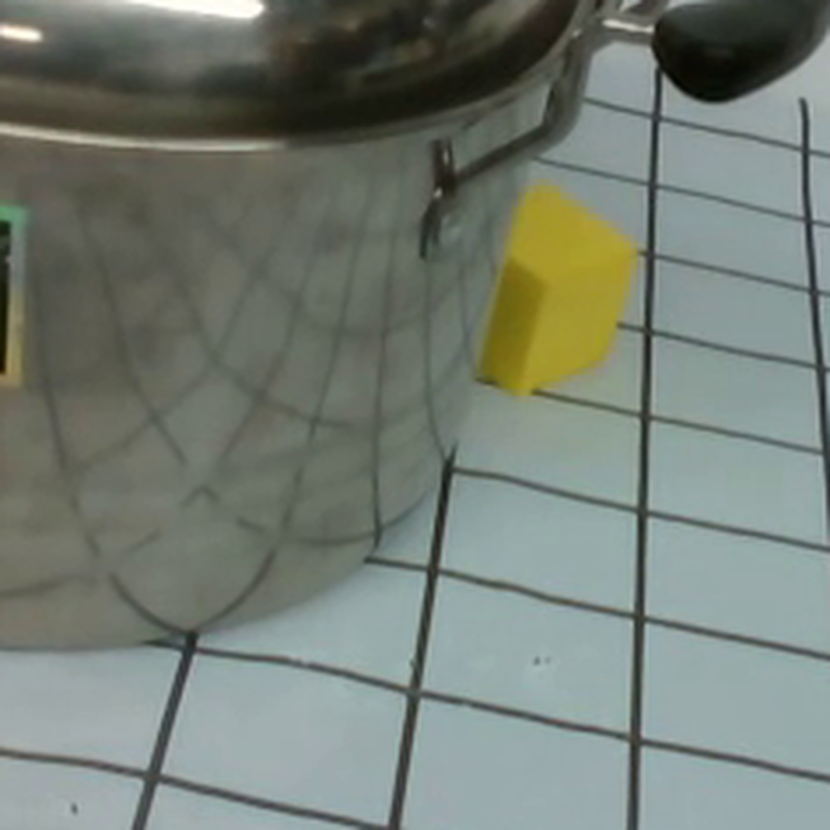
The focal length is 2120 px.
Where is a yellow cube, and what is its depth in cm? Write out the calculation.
Pixel: (569, 271)
Opposite edges: (540, 387), (585, 207)
Size in the image = sqrt((585 - 540)^2 + (387 - 207)^2) = 186 px
Real size ≈ 5.0 cm
Distance = focal length * real size / size in the image = 2120 * 5.0 / 186 = 57.0 cm
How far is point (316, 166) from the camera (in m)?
0.39
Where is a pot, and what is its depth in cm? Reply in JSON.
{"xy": [19, 141], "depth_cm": 36.5}
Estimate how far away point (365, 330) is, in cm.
43.9
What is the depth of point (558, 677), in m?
0.50
